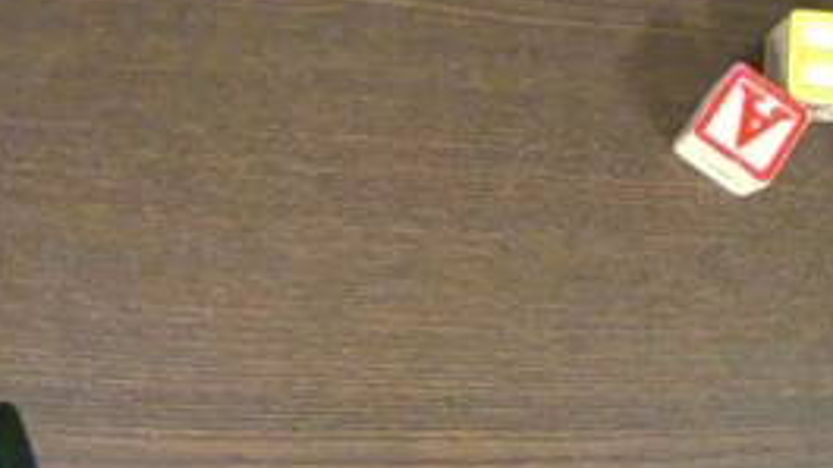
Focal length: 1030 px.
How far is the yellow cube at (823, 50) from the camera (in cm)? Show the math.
Actual size ≈ 3.6 cm
Edges: (823, 10), (823, 120)
Size in pixels = 120 − 10 = 110 px
Depth = focal length × actual size ÷ size in pixels = 1030 × 3.6 ÷ 110 = 33.7 cm
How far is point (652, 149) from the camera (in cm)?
35.6
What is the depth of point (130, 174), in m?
0.340
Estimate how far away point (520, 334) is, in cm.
33.8
